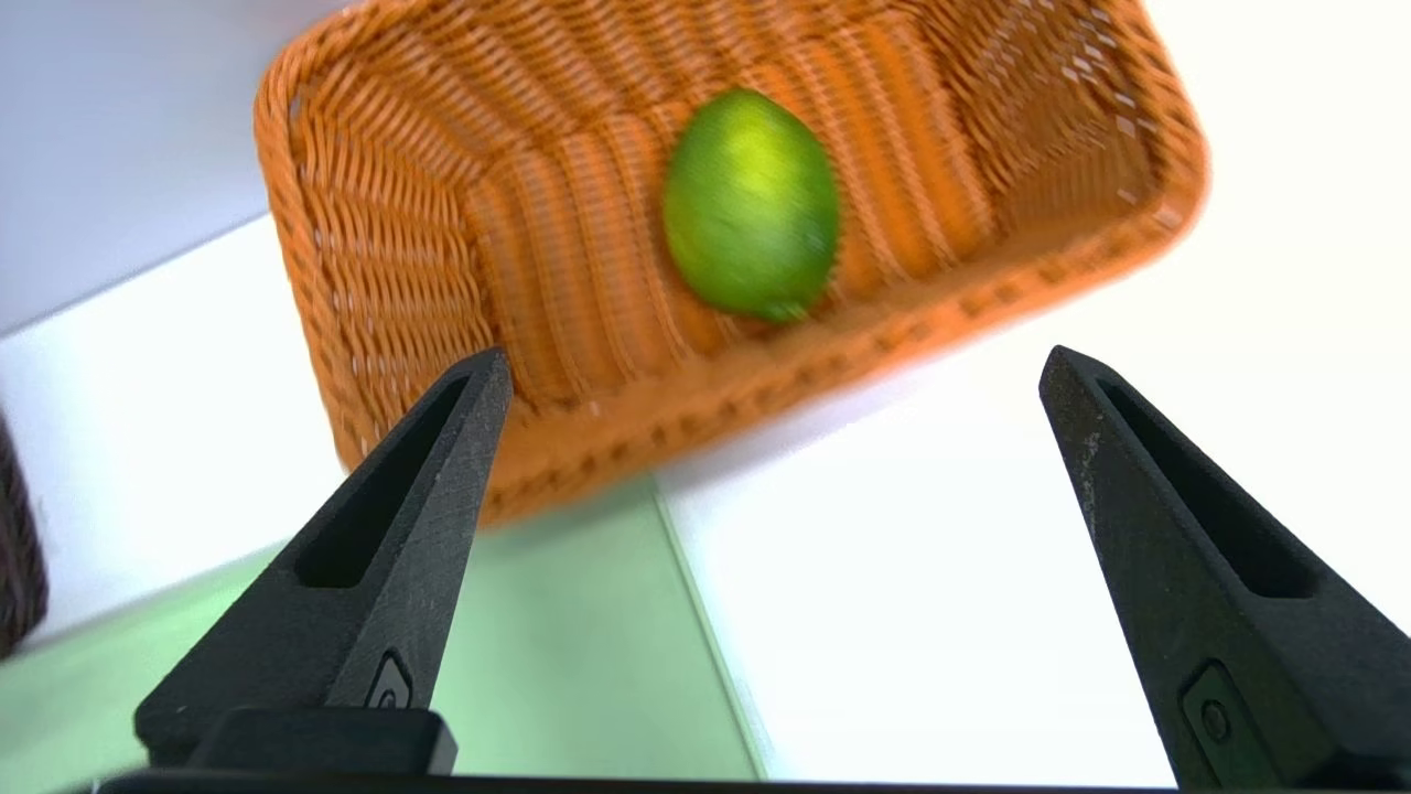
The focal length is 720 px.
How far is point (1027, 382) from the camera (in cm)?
29.8
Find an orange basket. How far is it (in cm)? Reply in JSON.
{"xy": [374, 277], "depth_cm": 28.1}
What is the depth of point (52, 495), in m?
0.367
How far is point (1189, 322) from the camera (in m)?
0.290
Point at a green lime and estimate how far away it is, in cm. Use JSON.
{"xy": [750, 206], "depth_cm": 28.0}
